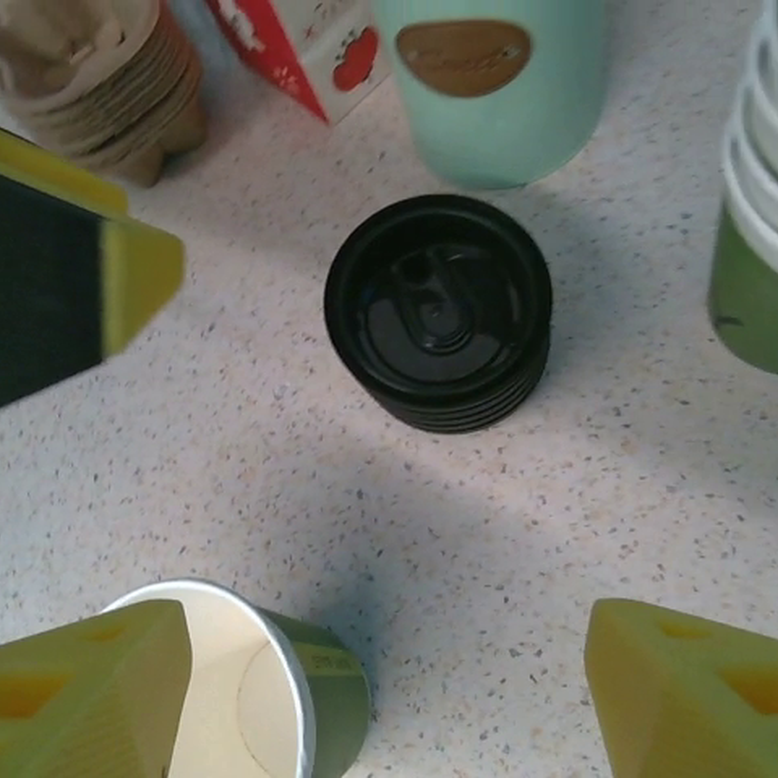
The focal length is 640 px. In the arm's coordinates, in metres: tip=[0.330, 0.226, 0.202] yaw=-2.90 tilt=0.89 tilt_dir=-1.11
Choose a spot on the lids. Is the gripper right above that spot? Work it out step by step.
Lids: pixel (440, 312)
Going straight down, the gripper lands at: (508, 650)
Offset right in the image ~ -0.012 m
Offset up in the image ~ 0.134 m
Image right, in the arm's axes = (cos(yaw), sin(yaw)) = (cos(-2.90), sin(-2.90)) = (-0.971, -0.239)
Image up, in the arm's axes = (-sin(yaw), cos(yaw)) = (0.239, -0.971)
Move = offset right * image right + offset up * image up = -0.012 * (-0.971, -0.239) + 0.134 * (0.239, -0.971) = (0.044, -0.127) m
New position = tip + move = (0.330, 0.226) + (0.044, -0.127) = (0.374, 0.099) m
Length of the move = sqrt(0.044**2 + (-0.127)**2) = 0.134 m
Lined up (within 0.02 m)? 0.134 >= 0.02, so no
